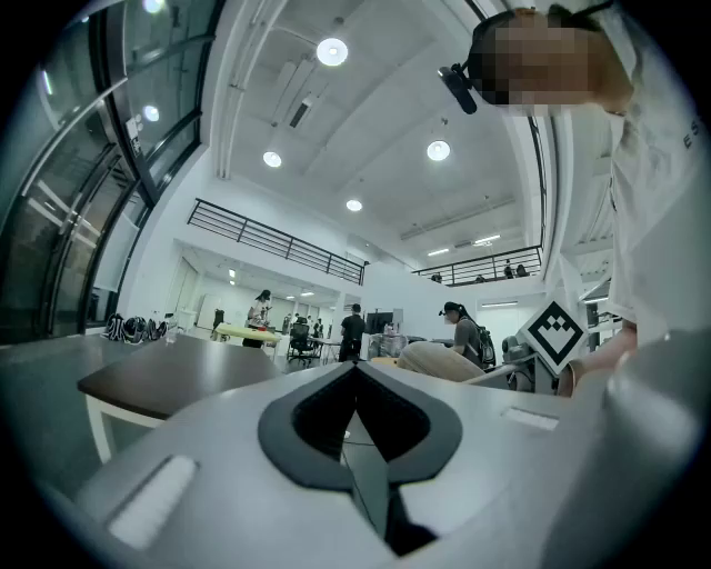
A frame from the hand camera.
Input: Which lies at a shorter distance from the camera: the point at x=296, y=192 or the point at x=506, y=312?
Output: The point at x=506, y=312.
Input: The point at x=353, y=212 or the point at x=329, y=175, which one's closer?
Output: The point at x=329, y=175.
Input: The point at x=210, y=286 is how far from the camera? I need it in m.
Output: About 6.26 m.
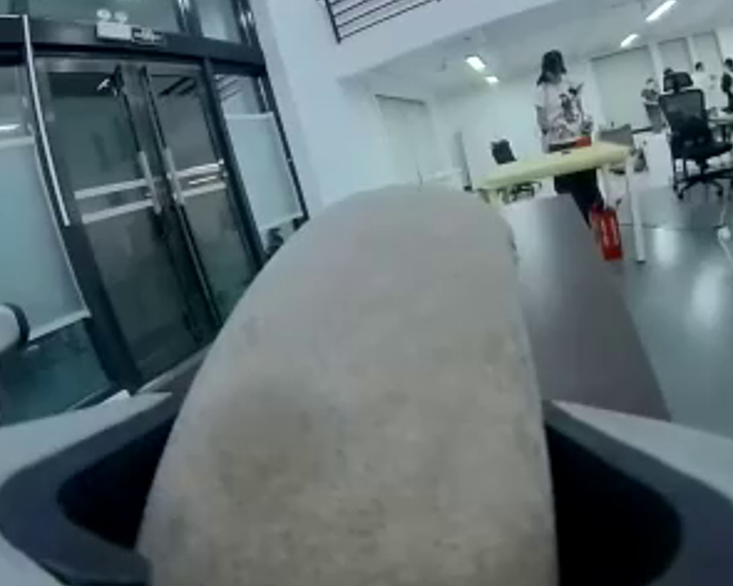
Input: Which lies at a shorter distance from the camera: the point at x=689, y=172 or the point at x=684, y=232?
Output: The point at x=684, y=232.
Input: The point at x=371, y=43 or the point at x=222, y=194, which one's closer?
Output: The point at x=222, y=194.
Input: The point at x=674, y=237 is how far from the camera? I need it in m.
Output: About 2.28 m.
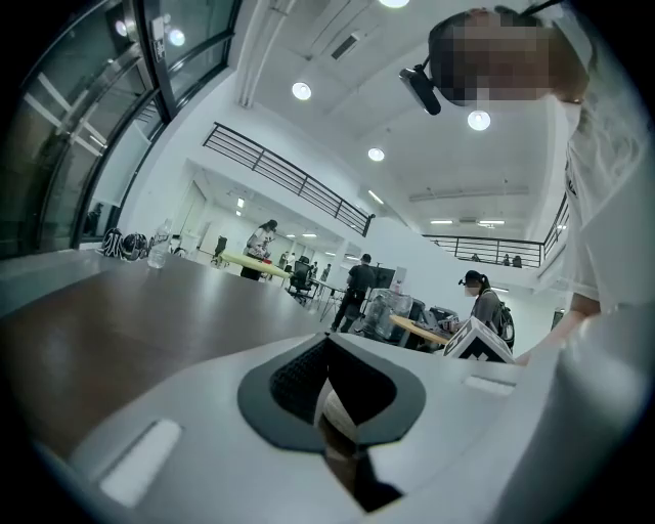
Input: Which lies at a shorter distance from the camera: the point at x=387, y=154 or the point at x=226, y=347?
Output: The point at x=226, y=347.
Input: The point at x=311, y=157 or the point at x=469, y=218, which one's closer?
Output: The point at x=311, y=157.
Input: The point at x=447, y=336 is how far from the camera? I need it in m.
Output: About 1.22 m.
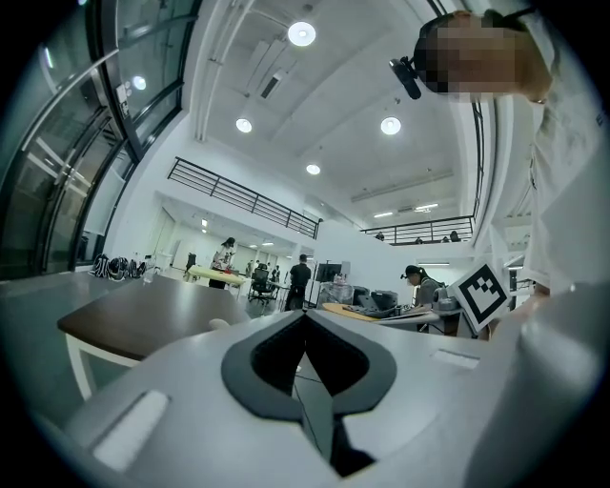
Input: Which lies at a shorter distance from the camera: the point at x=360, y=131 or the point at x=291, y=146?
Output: The point at x=360, y=131.
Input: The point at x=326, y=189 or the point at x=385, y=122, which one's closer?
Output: The point at x=385, y=122.
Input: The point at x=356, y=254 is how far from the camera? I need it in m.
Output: About 4.28 m.
